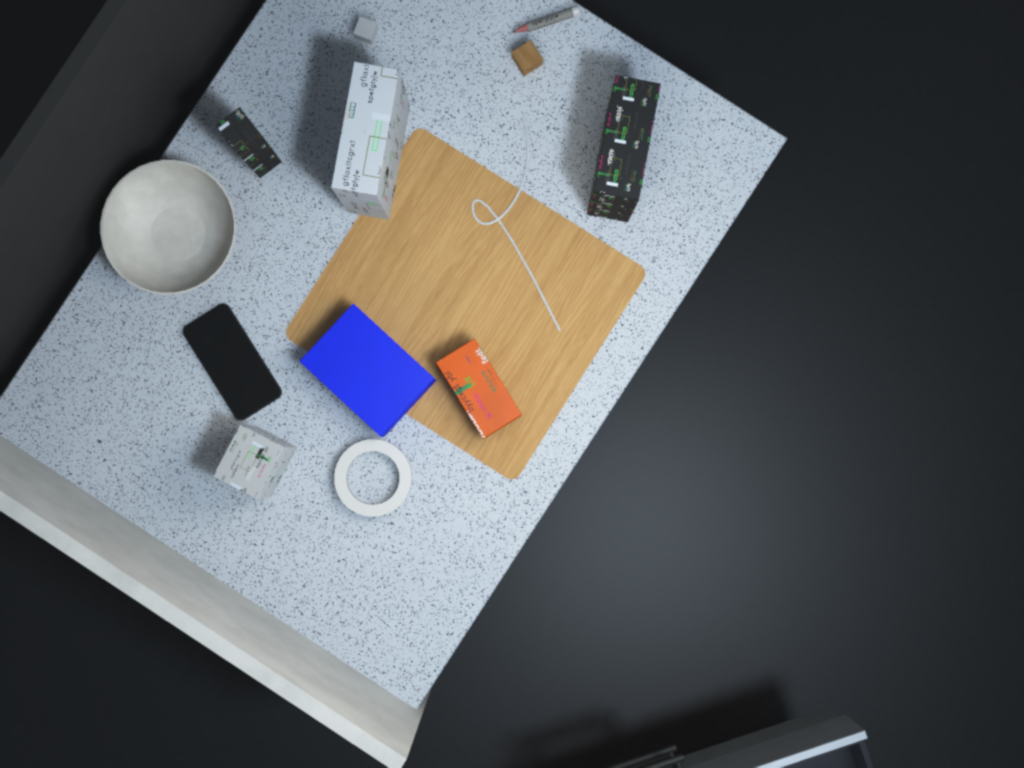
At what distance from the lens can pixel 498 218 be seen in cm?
212.0

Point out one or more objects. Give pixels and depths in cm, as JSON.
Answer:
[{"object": "block", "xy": [366, 30], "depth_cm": 211.1}]

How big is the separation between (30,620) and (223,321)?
3.175 ft

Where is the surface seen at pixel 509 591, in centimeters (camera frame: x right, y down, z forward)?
(-0.5, 38.8, 275.7)

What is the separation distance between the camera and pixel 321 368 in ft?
6.73

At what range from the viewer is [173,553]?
2077mm

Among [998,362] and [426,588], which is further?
[998,362]

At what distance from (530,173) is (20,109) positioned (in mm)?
1193

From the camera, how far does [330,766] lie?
2742 millimetres

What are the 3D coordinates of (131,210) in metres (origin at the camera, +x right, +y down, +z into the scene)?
(-0.543, -0.248, 2.103)

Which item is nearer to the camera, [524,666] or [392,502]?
[392,502]

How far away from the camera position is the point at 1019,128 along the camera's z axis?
279.8 centimetres

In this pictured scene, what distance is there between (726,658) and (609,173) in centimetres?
116.8

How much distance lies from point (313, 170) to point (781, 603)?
1240 millimetres

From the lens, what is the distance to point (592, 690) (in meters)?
2.75

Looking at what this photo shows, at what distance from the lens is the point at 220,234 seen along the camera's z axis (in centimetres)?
210.8

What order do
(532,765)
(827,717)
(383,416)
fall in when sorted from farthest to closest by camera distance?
1. (532,765)
2. (827,717)
3. (383,416)

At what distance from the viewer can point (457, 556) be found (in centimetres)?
210.3
